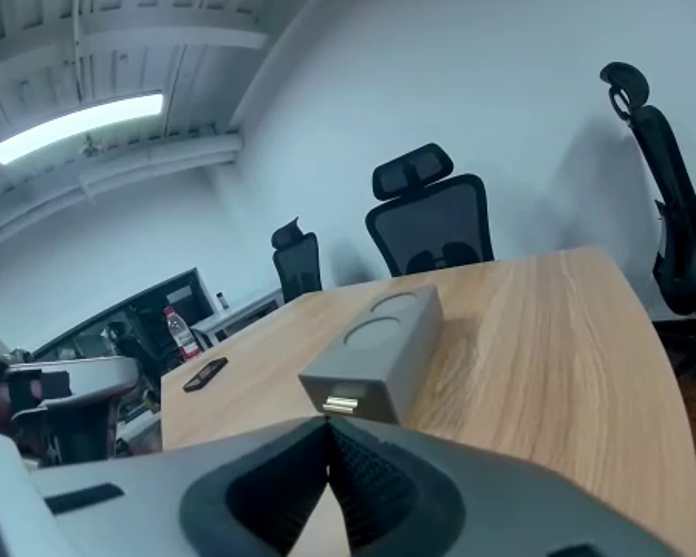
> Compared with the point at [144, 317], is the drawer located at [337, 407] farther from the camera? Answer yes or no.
No.
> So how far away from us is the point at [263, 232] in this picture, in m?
I'd say 2.661 m.
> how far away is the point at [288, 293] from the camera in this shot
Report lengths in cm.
The depth is 180.3 cm.
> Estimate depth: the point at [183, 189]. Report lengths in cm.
Its depth is about 238.8 cm.
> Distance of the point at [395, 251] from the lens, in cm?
I'd estimate 104.9 cm.
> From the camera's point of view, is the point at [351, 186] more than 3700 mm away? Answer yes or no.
No.
